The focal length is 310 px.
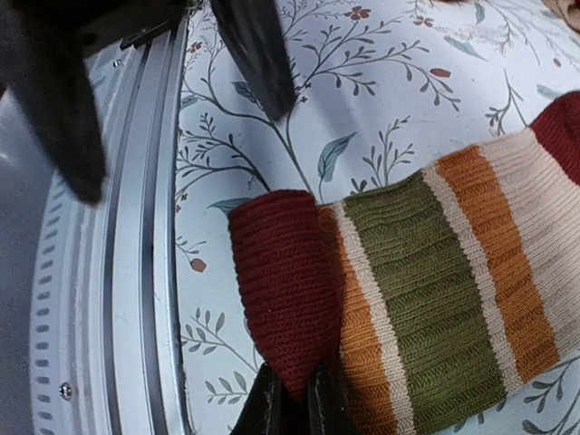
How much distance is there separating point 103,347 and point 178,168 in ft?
0.34

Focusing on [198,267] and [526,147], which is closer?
[526,147]

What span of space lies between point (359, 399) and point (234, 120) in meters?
0.14

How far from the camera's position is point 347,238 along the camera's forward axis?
102 millimetres

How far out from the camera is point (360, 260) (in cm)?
9.8

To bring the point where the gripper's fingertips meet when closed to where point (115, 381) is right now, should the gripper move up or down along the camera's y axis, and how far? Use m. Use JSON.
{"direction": "down", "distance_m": 0.028}

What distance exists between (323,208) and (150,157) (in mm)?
119

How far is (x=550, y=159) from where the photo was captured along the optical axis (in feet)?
0.30

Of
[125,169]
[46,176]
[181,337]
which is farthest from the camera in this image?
[46,176]

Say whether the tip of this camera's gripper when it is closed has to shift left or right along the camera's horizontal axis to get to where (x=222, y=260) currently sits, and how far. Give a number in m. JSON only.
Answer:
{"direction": "left", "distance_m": 0.031}

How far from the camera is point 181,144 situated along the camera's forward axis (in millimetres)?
167

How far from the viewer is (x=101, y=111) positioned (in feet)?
0.70

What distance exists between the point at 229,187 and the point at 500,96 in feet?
0.47

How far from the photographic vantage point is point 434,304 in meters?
0.09

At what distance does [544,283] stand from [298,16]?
0.720 ft

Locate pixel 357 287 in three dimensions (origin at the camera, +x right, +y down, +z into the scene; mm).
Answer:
(21, 23, 94)

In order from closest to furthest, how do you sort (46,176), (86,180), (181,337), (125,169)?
(86,180) < (181,337) < (125,169) < (46,176)

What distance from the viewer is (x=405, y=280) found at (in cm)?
9.1

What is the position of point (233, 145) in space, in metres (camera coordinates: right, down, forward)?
(-0.030, -0.036, 0.155)

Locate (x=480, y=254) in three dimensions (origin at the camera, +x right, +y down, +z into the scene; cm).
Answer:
(6.2, 1.3, 8.7)

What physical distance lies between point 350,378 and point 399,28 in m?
0.19

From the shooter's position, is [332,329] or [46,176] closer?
[332,329]

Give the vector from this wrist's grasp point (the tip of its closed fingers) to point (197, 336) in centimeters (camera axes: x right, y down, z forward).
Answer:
(-4.1, -0.2, 2.4)

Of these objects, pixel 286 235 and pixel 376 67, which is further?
pixel 376 67

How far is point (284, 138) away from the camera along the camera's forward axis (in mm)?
147

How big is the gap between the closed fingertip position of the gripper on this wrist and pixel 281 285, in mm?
33

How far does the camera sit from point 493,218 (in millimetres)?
89
